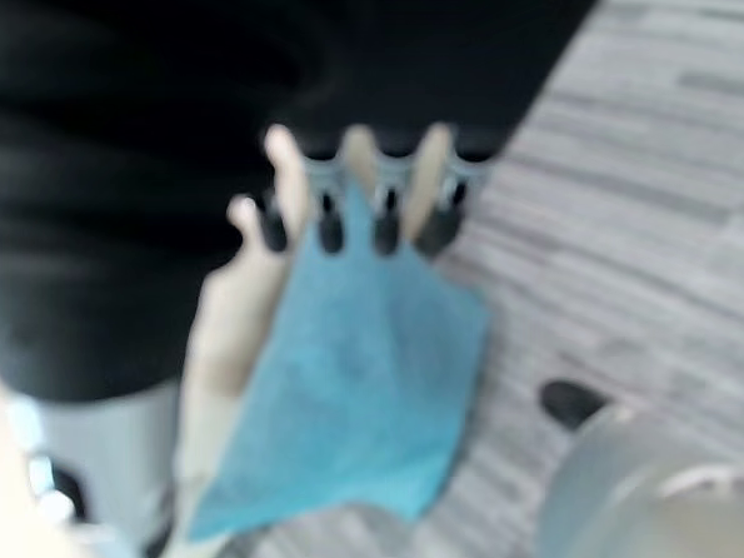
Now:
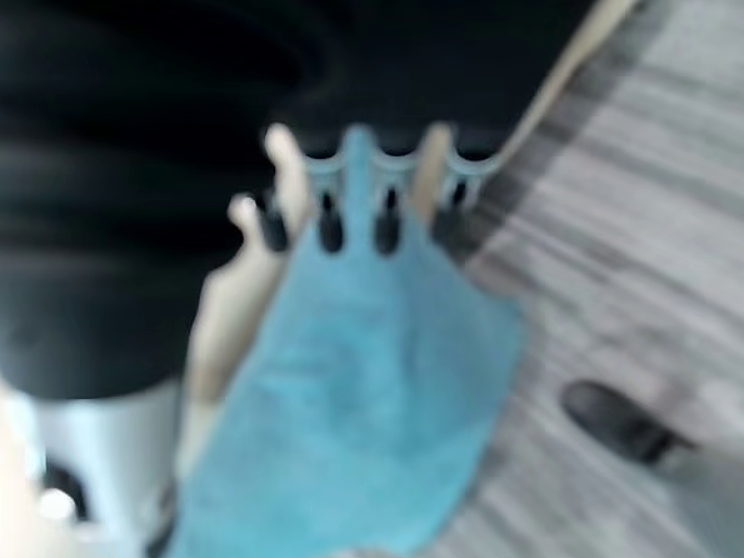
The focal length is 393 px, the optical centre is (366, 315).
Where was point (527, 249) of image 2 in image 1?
[481, 246]
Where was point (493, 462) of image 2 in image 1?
[477, 427]
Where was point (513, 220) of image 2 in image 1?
[466, 225]
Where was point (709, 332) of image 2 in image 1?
[632, 290]
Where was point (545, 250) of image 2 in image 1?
[495, 245]
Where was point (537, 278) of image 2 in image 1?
[491, 268]
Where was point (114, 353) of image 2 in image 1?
on the gripper
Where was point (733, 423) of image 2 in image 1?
[663, 359]
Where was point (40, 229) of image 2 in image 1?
on the gripper
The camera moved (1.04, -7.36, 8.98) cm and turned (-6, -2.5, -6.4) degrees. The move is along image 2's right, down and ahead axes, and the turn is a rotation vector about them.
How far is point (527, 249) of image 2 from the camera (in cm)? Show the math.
In image 1: (481, 246)
Lens distortion: small
Corrected for the turn = (481, 246) rotated by (6, 2.5, 6.4) degrees = (512, 216)
Disparity in y = 216 - 249 = -33 px
Pixels from centre = 216 - 315 = -99 px
Depth = (focal length * move down - pixels from centre * move ahead) / disparity = (393 * (-7.36) - (-99) * 8.98) / (-33) = (-2892.48 - (-889.02)) / (-33) = -2003.46 / (-33) = 60.7 cm
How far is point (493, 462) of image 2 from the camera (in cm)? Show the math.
In image 1: (477, 427)
Lens distortion: small
Corrected for the turn = (477, 427) rotated by (6, 2.5, 6.4) degrees = (482, 397)
Disparity in y = 397 - 462 = -65 px
Pixels from centre = 397 - 315 = 82 px
Depth = (focal length * move down - pixels from centre * move ahead) / disparity = (393 * (-7.36) - 82 * 8.98) / (-65) = (-2892.48 - 736.36) / (-65) = -3628.84 / (-65) = 55.8 cm
